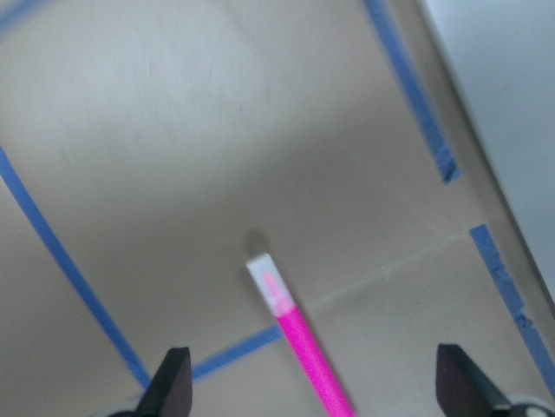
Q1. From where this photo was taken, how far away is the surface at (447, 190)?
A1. Roughly 25.9 centimeters

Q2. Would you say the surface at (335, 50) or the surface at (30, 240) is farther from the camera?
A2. The surface at (30, 240)

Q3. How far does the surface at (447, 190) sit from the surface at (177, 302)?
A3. Roughly 20.2 centimeters

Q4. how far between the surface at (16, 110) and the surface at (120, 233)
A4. Roughly 11.0 centimeters

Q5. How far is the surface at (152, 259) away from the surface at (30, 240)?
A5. Roughly 9.2 centimeters

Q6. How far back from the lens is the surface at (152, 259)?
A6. Roughly 28.7 centimeters

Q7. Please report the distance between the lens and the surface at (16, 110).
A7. Roughly 27.7 centimeters

